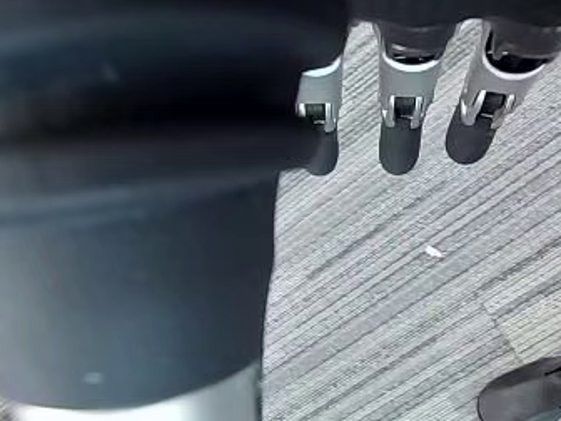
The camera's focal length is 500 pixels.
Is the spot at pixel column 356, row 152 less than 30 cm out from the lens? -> no
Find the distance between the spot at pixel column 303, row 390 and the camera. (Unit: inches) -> 24.9 in
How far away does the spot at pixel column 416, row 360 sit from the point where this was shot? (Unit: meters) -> 0.588 m
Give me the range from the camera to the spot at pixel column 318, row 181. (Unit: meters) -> 0.697 m
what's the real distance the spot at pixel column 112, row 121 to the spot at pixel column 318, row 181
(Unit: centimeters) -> 65.2 cm
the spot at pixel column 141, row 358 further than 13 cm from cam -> no
